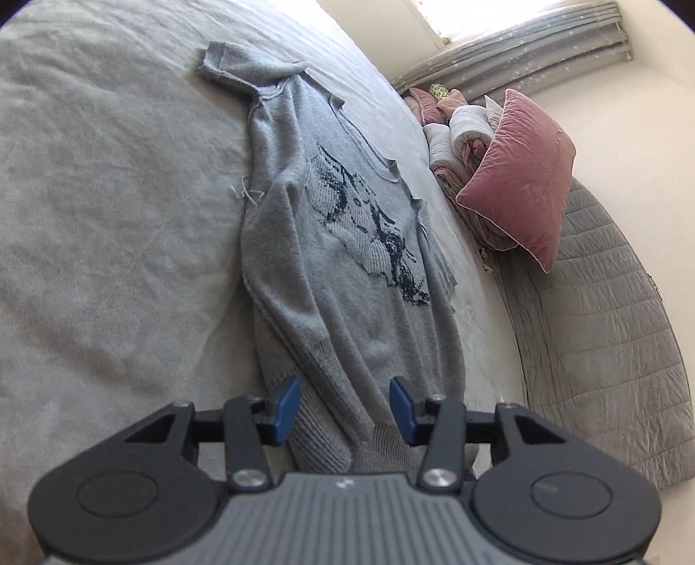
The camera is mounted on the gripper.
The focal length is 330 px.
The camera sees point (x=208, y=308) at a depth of 6.1 inches.
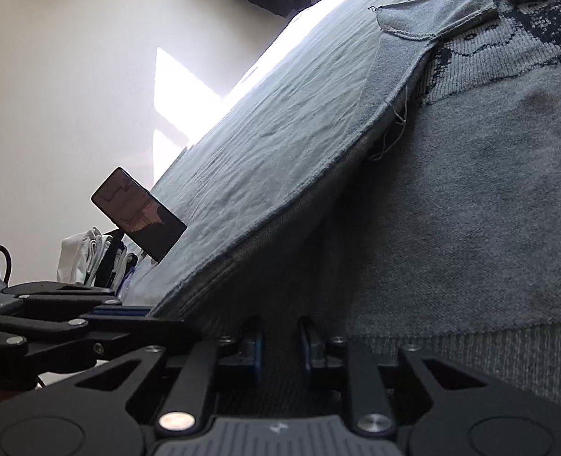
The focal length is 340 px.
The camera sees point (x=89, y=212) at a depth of 59.2 inches.
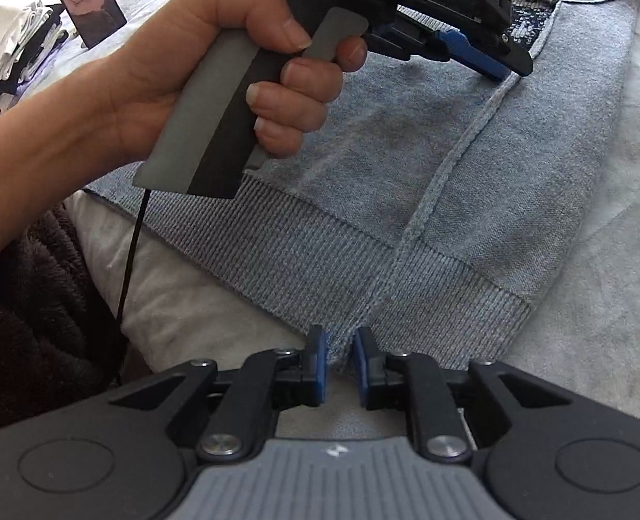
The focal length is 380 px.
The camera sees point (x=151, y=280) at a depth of 8.7 inches.
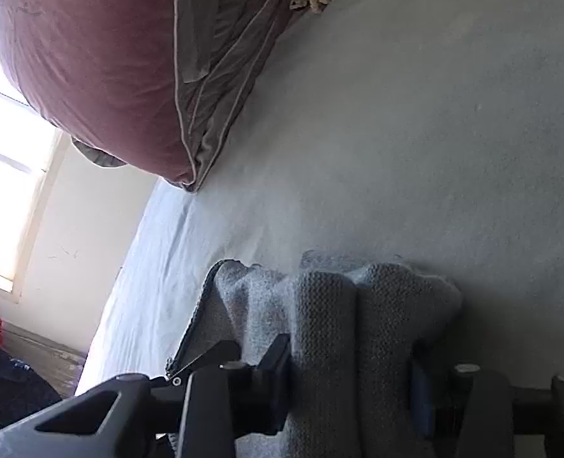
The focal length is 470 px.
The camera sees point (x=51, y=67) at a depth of 21.4 inches.
